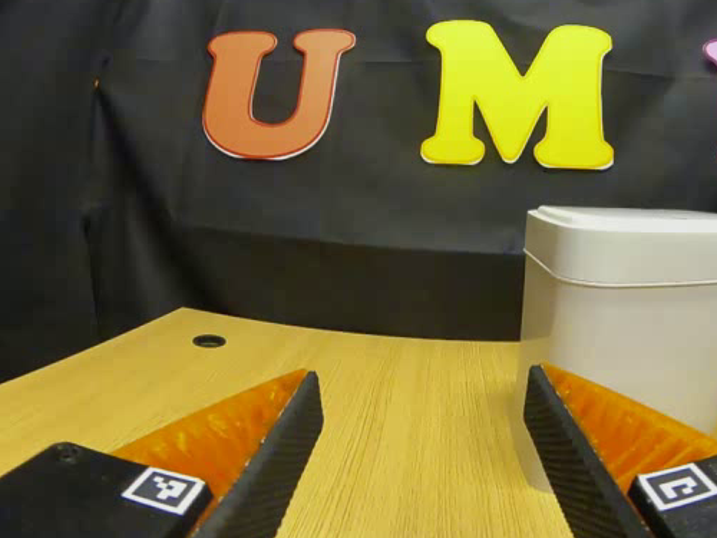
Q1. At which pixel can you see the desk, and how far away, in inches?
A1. (x=406, y=505), 13 inches

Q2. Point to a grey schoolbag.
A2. I don't see the grey schoolbag anywhere in the frame.

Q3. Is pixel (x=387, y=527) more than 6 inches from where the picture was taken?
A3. Yes

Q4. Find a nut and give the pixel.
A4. I can't spot any nut.

